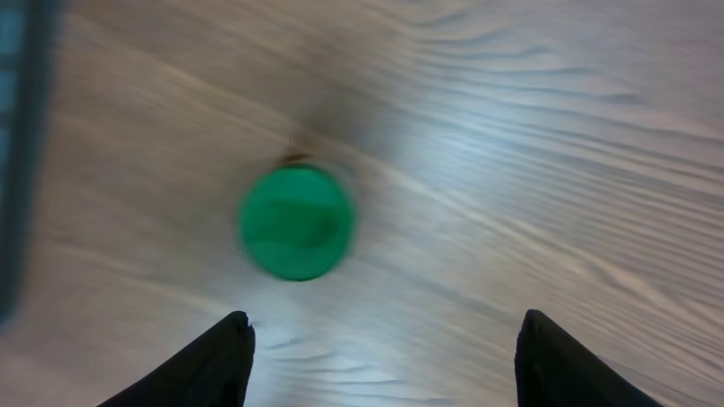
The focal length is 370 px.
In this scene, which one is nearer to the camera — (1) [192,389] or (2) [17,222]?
(1) [192,389]

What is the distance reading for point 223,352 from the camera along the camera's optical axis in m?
0.08

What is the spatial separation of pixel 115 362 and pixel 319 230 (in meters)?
0.26

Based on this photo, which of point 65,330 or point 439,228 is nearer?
point 439,228

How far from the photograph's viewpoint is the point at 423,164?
27.8 centimetres

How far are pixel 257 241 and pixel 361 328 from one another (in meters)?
0.14

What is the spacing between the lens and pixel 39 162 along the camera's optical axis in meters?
0.28

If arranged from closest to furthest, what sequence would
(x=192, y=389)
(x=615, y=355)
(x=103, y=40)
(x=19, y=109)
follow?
(x=192, y=389) < (x=19, y=109) < (x=103, y=40) < (x=615, y=355)

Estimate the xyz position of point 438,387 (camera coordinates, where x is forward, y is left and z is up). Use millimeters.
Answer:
(315, -64, -157)

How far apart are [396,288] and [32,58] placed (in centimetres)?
30.3

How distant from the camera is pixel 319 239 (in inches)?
7.98

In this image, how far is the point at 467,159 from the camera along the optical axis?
10.89 inches

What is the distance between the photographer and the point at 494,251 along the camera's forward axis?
29.0cm

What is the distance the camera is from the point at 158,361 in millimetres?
318

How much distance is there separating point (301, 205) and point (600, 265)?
244mm

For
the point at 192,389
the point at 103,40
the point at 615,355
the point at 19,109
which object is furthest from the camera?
the point at 615,355

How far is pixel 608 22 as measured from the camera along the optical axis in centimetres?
25.6

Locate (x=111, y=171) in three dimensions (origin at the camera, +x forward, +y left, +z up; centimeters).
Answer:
(28.5, 19.8, 2.6)

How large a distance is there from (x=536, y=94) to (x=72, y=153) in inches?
13.99

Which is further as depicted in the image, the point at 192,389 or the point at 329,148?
the point at 329,148

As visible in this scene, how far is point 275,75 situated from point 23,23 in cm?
15.5

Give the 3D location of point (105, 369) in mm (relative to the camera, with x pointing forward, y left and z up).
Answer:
(321, 228, -146)

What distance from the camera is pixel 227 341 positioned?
0.08 m
